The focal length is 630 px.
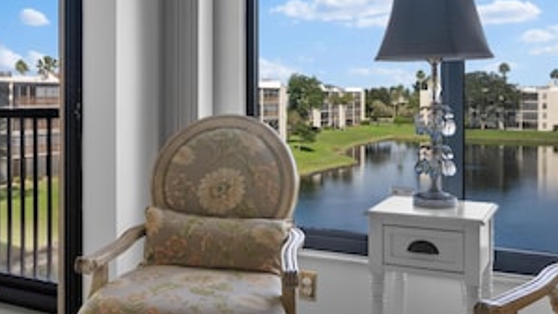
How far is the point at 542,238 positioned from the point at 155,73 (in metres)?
1.87

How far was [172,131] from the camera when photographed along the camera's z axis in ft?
10.1

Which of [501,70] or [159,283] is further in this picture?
[501,70]

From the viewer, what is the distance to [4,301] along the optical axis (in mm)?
3177

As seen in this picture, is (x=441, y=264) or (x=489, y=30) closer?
(x=441, y=264)

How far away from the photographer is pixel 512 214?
106 inches

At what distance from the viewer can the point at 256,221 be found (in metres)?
2.39

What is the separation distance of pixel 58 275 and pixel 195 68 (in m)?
1.15

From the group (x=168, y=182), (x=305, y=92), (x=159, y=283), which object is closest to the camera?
(x=159, y=283)

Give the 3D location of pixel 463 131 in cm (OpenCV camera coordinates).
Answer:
(79, -11, 275)

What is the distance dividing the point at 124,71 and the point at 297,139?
0.90 metres

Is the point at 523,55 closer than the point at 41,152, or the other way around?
the point at 523,55

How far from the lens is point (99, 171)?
2860mm

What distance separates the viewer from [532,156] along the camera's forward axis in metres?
2.67

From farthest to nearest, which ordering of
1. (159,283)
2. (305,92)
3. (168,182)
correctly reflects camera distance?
(305,92)
(168,182)
(159,283)

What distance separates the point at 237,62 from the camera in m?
3.06

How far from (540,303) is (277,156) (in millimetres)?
1142

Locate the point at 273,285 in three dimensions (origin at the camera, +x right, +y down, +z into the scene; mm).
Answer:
(-23, 422, 2163)

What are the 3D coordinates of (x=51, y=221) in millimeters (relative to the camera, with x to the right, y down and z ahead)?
(-1155, 321, 3173)

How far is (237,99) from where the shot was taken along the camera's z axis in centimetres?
308

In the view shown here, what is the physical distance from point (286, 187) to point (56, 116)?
1.30m

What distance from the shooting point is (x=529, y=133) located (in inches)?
105

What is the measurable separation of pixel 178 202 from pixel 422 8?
118 centimetres
